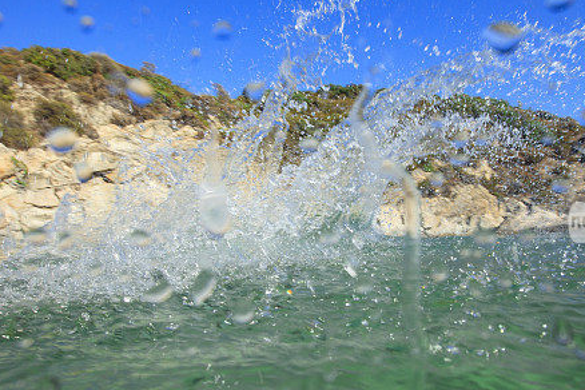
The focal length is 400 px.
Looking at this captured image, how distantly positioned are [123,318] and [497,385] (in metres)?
3.14

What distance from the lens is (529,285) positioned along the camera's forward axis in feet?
15.4

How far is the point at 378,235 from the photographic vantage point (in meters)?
19.9

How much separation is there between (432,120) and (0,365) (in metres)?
9.97

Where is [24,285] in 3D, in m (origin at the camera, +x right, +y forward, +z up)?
(-3.42, 5.45, -1.20)

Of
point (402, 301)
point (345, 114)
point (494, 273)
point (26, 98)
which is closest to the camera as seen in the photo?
point (402, 301)

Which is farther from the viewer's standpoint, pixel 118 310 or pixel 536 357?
pixel 118 310

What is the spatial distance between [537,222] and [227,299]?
31019mm

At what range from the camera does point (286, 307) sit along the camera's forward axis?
12.9 feet

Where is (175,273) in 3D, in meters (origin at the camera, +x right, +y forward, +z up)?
(-1.57, 5.62, -1.10)

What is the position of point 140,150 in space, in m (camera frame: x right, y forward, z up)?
(-6.45, 18.26, 1.86)

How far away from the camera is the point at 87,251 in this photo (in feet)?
23.3

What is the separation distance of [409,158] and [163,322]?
6789mm

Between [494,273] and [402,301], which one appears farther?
[494,273]

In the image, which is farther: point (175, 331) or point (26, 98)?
point (26, 98)

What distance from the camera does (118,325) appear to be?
138 inches

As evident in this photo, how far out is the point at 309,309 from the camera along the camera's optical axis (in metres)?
3.87

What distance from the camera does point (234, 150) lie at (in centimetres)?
752

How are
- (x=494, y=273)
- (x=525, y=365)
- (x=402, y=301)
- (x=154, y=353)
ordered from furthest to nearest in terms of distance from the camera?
(x=494, y=273)
(x=402, y=301)
(x=154, y=353)
(x=525, y=365)

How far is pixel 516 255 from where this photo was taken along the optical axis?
873 centimetres

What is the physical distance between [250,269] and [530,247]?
29.8 ft

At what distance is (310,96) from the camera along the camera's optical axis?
3232cm

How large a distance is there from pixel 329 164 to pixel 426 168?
2189 cm
